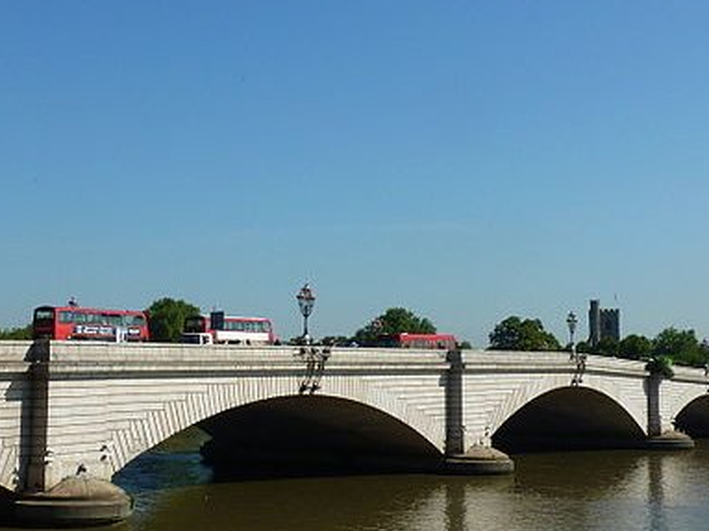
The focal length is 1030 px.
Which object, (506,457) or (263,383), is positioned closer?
(263,383)

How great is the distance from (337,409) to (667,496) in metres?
13.8

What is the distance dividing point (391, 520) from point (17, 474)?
40.7 feet

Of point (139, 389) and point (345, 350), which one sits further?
point (345, 350)

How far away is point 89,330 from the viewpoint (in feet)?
138

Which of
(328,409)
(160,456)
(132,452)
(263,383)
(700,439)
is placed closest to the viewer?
(132,452)

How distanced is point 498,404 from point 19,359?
28067 millimetres

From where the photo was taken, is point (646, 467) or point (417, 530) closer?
point (417, 530)

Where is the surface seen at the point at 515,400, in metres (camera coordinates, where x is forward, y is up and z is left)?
(51.82, -6.72, -7.88)

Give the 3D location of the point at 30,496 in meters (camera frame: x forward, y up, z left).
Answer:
(28.01, -6.48, 9.03)

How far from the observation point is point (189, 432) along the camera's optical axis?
71515 mm

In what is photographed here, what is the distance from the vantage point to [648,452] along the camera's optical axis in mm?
65240

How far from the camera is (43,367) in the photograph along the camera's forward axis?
28042 millimetres

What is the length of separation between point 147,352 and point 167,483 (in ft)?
38.7

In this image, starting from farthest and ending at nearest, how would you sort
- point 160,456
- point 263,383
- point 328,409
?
point 160,456 > point 328,409 > point 263,383

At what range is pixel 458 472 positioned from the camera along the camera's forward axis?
46.3m

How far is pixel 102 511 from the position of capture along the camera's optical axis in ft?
93.4

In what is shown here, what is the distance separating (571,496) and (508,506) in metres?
4.64

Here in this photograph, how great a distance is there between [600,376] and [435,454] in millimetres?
16894

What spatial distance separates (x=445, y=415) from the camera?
154 ft

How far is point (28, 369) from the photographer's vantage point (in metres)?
28.0

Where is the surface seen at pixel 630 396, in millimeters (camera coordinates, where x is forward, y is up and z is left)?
(64274, -8027, -16613)

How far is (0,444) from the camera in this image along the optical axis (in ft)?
89.4
